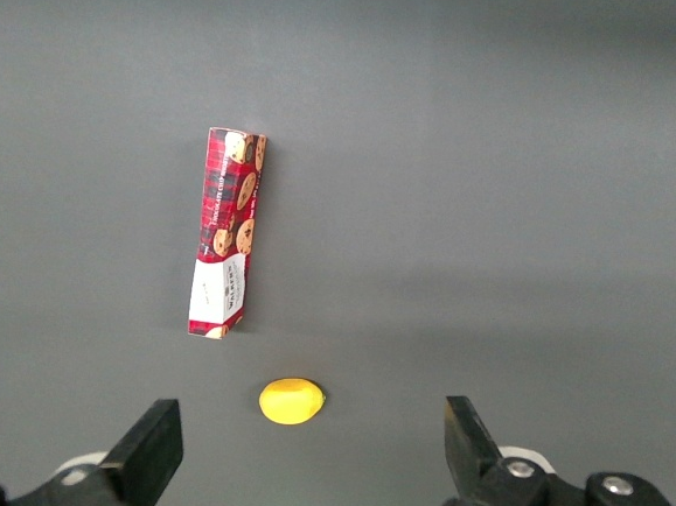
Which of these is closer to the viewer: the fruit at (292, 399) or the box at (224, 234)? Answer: The box.
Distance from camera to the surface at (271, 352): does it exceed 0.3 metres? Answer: Yes.
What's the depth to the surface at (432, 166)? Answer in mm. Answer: 550 millimetres.
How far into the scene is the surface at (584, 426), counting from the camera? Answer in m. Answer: 0.624 metres.
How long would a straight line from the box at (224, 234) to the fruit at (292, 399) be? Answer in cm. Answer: 22.7 centimetres.
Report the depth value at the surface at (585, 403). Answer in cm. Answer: 61.6 centimetres.
